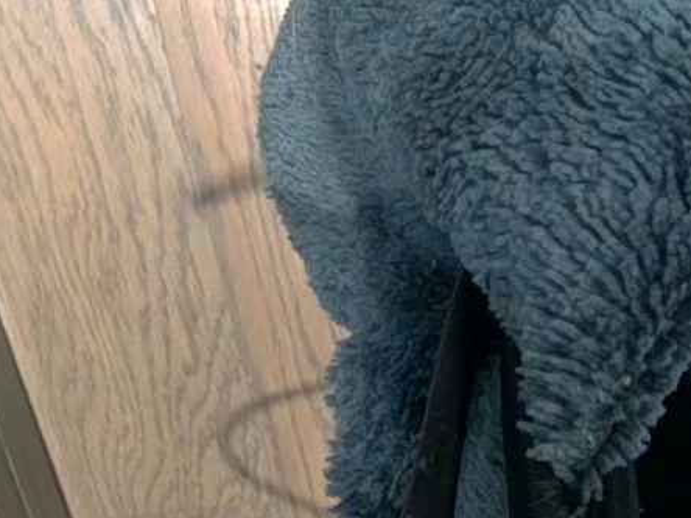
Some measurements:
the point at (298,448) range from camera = 0.547 m.
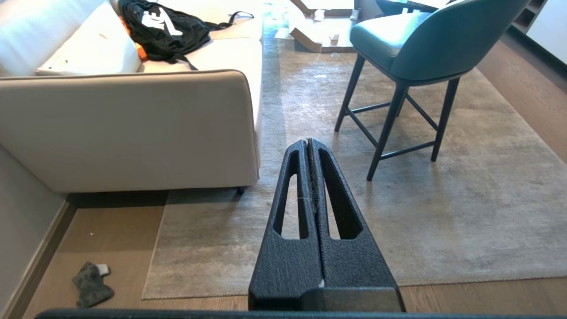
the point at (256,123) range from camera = 1.037 m.
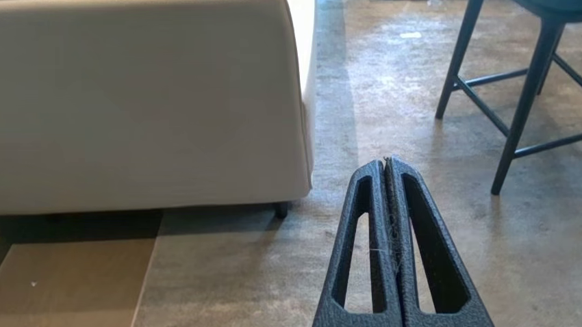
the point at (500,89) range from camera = 1.533 m.
